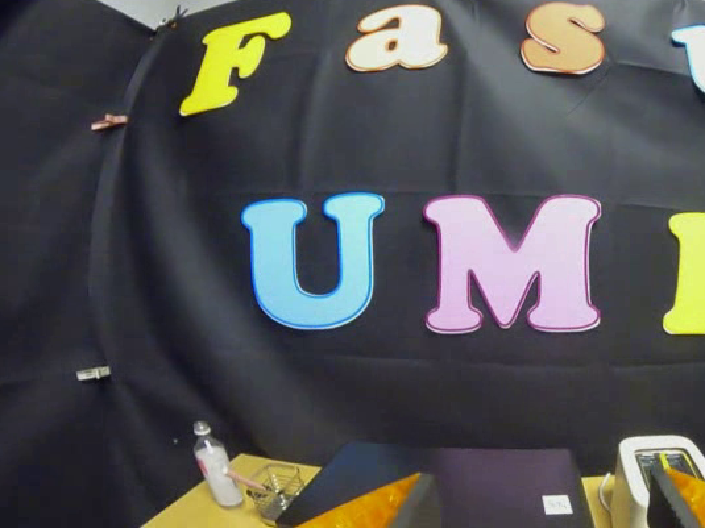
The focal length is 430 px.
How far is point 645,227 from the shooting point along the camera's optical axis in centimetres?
74.4

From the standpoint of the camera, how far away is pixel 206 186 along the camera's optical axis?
3.298 ft

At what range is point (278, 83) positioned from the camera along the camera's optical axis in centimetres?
97.1

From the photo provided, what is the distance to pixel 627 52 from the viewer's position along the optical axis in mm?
772

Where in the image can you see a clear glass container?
(277, 490)

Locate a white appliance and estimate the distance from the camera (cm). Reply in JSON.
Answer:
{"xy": [633, 516], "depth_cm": 35.2}

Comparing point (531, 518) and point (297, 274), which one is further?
point (297, 274)

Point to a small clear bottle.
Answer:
(215,466)

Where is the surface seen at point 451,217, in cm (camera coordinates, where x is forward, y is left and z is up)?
(85.1, -19.5, 10.7)

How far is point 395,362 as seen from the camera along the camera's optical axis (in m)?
0.864

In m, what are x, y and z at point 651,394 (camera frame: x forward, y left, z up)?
(0.713, -0.616, -0.323)

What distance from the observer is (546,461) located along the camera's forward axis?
0.434 m

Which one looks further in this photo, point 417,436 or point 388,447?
point 417,436

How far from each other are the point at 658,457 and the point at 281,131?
1.024 metres

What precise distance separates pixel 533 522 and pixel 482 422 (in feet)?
1.664

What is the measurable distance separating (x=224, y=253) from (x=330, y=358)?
1.200 ft

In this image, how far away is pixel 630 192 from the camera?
75.6cm

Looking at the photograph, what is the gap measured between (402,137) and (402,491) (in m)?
0.861

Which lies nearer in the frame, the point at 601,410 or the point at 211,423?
the point at 601,410

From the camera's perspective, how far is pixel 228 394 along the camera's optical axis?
3.132ft
